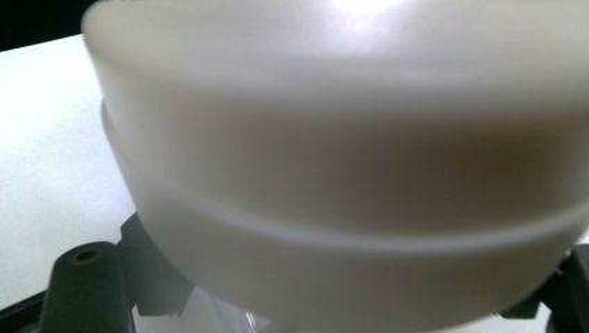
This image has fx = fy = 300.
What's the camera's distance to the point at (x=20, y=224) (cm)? 15.3
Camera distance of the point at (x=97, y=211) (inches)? 6.3
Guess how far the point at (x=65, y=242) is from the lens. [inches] 5.7
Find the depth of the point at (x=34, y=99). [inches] 9.9
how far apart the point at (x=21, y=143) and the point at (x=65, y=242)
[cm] 10.9
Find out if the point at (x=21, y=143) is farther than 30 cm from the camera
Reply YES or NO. NO
